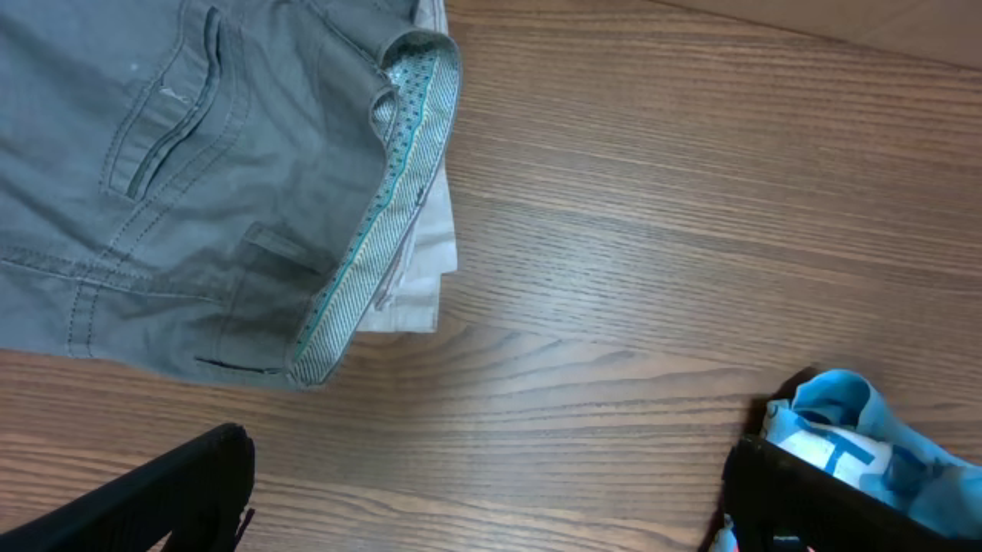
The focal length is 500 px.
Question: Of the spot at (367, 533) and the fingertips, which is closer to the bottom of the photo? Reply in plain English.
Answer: The spot at (367, 533) is nearer the bottom of the photo than the fingertips.

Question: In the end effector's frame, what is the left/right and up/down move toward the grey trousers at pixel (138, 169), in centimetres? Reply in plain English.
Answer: 17.7 centimeters left and 1.2 centimeters up to line up with the grey trousers at pixel (138, 169).

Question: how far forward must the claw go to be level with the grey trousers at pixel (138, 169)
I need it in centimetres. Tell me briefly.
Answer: 17.5 centimeters ahead.

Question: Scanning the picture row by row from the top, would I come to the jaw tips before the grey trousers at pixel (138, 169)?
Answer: No.

